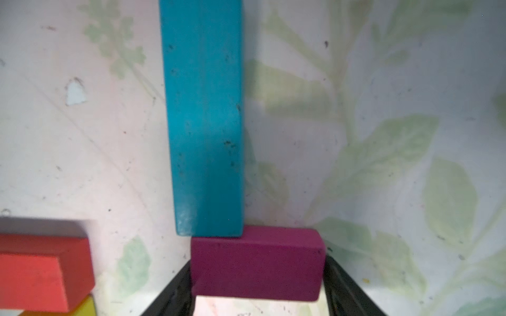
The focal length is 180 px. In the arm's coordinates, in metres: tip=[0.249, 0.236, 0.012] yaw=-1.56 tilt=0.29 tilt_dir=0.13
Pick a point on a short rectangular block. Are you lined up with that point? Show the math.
Short rectangular block: at (255, 267)
Where the gripper would land: (255, 263)
Offset right in the image ≈ 0.001 m
Offset up in the image ≈ 0.011 m, after correcting for the viewing angle (in raw pixels, the point is below the landing spot)
Image right, in the arm's axes = (cos(yaw), sin(yaw)) = (cos(-1.56), sin(-1.56)) = (0.011, -1.000)
Image up, in the arm's axes = (-sin(yaw), cos(yaw)) = (1.000, 0.011)
Move = offset right * image right + offset up * image up = 0.001 * (0.011, -1.000) + 0.011 * (1.000, 0.011) = (0.011, -0.001) m
Goal = tip + move = (0.249, 0.236) + (0.011, -0.001) = (0.260, 0.235) m
Distance to move = sqrt(0.011^2 + (-0.001)^2) = 0.011 m
Lined up (within 0.02 m)? 0.011 < 0.02, so yes
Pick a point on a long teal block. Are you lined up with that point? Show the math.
Long teal block: at (204, 117)
Where the gripper would land: (255, 263)
Offset right in the image ≈ -0.019 m
Offset up in the image ≈ 0.070 m
Image right, in the arm's axes = (cos(yaw), sin(yaw)) = (cos(-1.56), sin(-1.56)) = (0.011, -1.000)
Image up, in the arm's axes = (-sin(yaw), cos(yaw)) = (1.000, 0.011)
Move = offset right * image right + offset up * image up = -0.019 * (0.011, -1.000) + 0.070 * (1.000, 0.011) = (0.070, 0.020) m
Goal = tip + move = (0.249, 0.236) + (0.070, 0.020) = (0.319, 0.256) m
Distance to move = sqrt(0.070^2 + 0.020^2) = 0.073 m
Lined up (within 0.02 m)? 0.073 >= 0.02, so no
